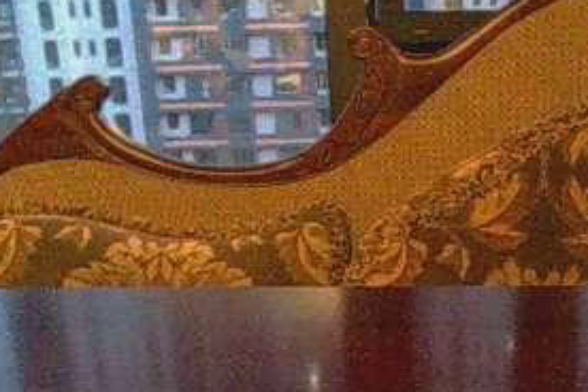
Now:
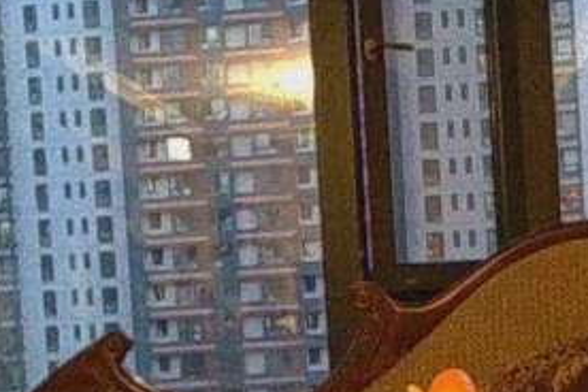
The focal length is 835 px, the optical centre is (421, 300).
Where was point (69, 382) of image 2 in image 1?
[43, 132]
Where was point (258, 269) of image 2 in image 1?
[267, 22]
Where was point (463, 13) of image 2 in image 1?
out of view
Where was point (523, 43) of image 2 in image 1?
out of view
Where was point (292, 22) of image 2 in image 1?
out of view
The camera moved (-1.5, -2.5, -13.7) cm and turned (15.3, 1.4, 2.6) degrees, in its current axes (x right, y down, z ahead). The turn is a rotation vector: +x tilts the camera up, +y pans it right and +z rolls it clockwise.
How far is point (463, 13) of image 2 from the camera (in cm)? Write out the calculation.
Same point in image 1: out of view, so can't triangulate
Estimated depth ≈ 212.7 cm
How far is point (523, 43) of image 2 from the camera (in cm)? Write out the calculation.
Same point in image 1: out of view, so can't triangulate
Estimated depth ≈ 212.7 cm
